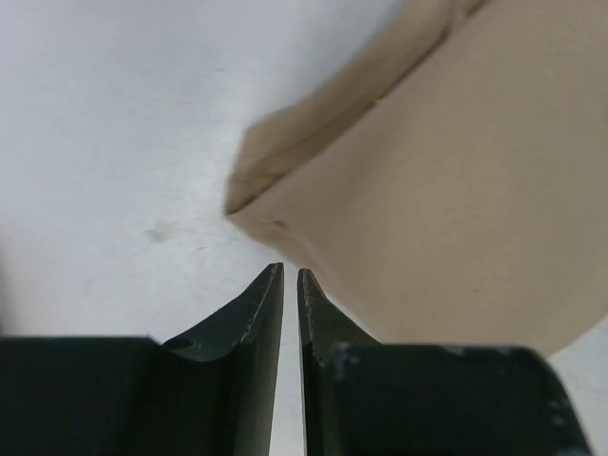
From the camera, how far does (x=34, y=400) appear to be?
3.0 cm

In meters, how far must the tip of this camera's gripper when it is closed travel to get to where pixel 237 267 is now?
0.108

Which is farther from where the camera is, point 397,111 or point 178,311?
point 178,311

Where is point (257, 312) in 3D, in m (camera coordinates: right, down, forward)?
(-0.011, 0.020, 0.096)

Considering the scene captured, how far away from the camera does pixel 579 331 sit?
0.762 feet

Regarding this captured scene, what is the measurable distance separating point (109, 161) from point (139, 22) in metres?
0.082

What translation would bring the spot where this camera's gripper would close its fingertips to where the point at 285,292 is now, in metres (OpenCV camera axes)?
(-0.006, 0.024, 0.107)

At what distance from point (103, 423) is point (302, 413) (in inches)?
11.21

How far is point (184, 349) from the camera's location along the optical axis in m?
0.069

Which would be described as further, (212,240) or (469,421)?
(212,240)

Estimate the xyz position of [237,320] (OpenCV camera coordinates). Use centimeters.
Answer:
(-1.5, 2.1, 9.0)

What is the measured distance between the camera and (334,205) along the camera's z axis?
0.214 metres

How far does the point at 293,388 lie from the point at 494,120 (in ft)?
0.739

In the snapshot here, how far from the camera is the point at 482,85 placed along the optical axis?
0.206 meters

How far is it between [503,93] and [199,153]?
0.180 meters

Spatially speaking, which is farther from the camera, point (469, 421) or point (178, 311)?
point (178, 311)

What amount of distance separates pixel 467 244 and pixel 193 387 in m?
0.210

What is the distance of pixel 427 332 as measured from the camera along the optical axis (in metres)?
0.232

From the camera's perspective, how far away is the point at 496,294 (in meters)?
0.227

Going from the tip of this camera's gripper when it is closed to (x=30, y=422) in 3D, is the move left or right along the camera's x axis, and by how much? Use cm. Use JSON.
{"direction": "left", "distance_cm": 1.6}

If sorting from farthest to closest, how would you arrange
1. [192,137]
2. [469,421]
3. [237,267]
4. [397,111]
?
[237,267] → [192,137] → [397,111] → [469,421]

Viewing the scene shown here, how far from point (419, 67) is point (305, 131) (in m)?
0.073

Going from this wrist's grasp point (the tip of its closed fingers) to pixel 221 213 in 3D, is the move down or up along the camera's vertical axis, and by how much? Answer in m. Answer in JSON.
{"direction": "up", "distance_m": 0.029}

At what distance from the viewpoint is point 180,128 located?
22.4 centimetres

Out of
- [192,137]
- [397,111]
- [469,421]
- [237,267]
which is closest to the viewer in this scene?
[469,421]

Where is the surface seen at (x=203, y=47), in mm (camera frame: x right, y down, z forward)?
(-56, -106, 213)

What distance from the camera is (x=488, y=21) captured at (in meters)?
0.201
